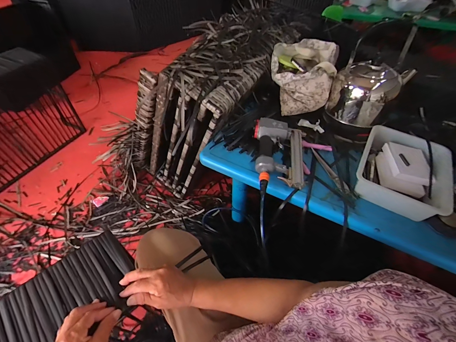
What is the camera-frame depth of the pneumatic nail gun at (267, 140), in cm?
67.4
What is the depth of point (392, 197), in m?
0.57
